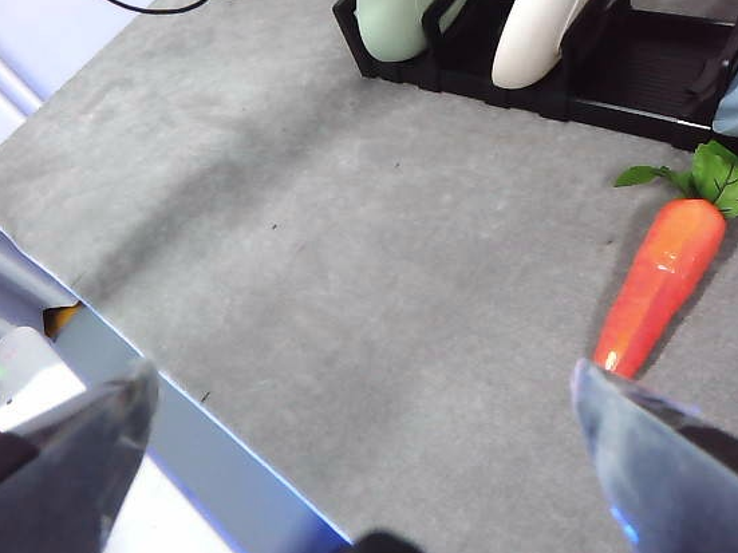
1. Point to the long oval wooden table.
Not in view
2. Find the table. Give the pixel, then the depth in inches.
(308, 277), 19 inches
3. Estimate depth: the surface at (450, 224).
About 18 inches
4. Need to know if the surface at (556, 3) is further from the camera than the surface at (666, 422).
Yep
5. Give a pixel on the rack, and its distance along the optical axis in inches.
(602, 75), 19 inches
